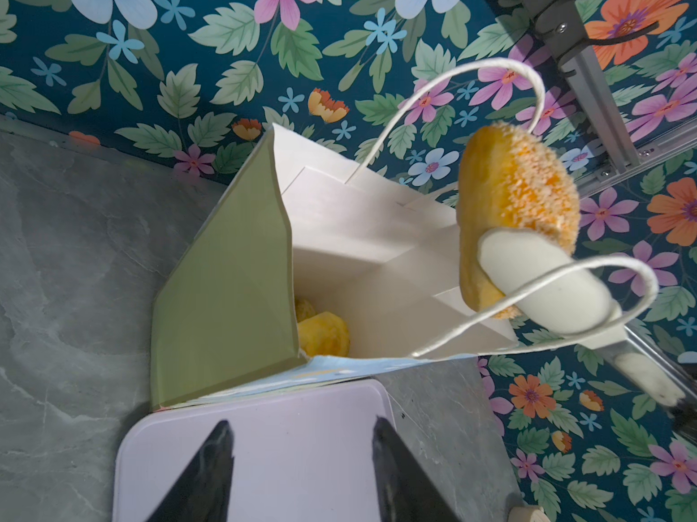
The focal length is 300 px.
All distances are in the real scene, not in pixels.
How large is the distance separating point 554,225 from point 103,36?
398 millimetres

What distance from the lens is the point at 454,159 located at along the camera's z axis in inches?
22.70

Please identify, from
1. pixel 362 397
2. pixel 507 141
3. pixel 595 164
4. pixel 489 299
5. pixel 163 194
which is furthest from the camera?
pixel 595 164

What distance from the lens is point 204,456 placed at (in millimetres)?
72

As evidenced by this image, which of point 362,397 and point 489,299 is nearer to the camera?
point 489,299

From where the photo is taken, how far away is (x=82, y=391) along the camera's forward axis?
24.1 cm

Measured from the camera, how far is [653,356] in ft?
0.675

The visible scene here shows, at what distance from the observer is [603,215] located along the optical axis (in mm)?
714

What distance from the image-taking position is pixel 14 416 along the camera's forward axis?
0.674ft

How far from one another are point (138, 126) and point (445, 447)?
2.250 ft

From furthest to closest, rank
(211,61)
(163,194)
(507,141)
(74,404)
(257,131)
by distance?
(257,131) → (163,194) → (211,61) → (74,404) → (507,141)

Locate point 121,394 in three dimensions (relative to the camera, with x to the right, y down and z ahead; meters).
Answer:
(-0.221, 0.122, 0.262)

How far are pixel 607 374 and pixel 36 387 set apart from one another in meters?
0.908

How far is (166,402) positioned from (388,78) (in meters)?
0.419

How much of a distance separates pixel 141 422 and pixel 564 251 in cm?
34.4

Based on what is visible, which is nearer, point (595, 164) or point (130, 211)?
point (130, 211)

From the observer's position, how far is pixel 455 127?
50.6cm

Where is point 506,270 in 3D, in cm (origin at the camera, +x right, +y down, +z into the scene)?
(7.5, 0.4, 16.0)

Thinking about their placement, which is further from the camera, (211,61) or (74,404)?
(211,61)

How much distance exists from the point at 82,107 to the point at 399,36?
372 mm

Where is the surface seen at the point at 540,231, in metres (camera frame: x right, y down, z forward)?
(0.087, -0.013, 0.154)

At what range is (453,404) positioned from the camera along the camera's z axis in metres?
0.647

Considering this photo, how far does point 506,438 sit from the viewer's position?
779 millimetres
